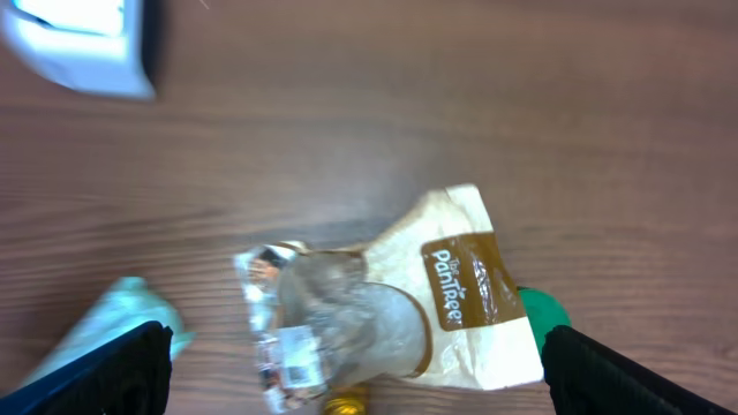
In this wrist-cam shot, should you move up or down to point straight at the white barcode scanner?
up
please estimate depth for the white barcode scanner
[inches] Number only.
11.7
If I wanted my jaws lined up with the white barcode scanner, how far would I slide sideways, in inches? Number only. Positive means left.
8.9
